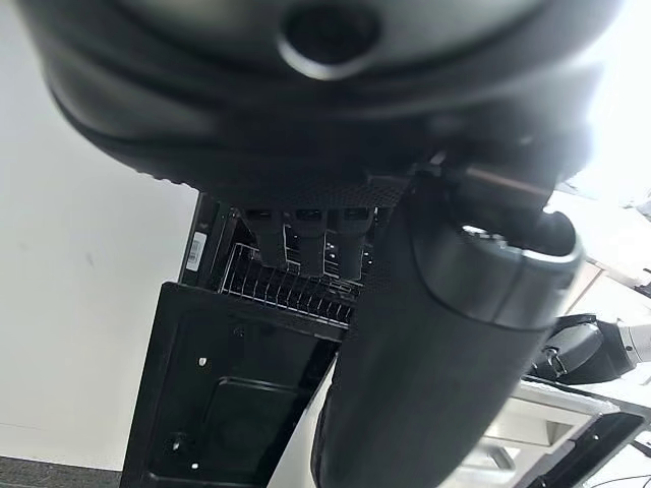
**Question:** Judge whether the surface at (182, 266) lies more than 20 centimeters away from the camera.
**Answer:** yep

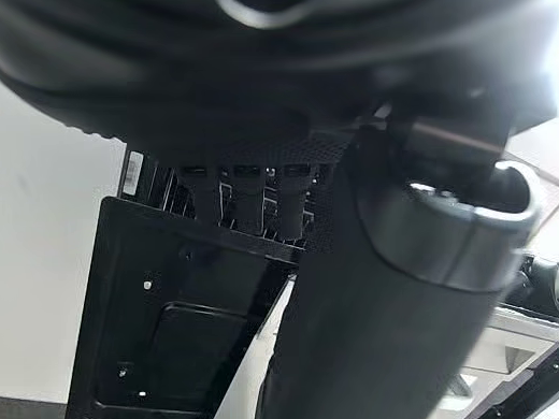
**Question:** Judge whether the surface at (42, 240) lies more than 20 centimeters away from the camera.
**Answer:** yep

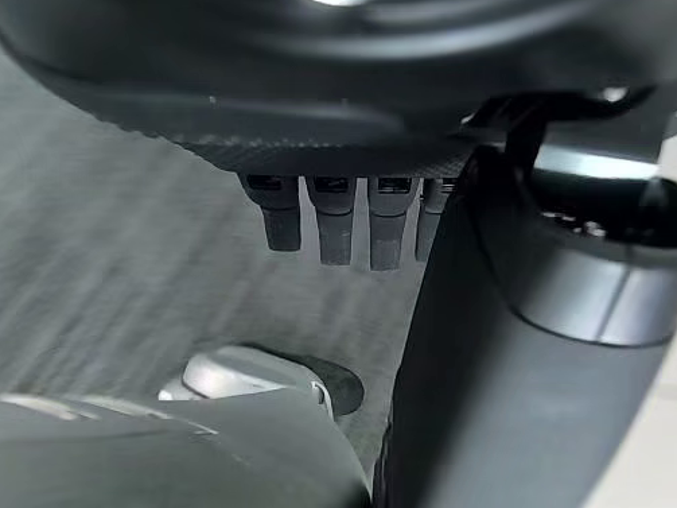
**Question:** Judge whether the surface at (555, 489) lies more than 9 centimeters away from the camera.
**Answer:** nope

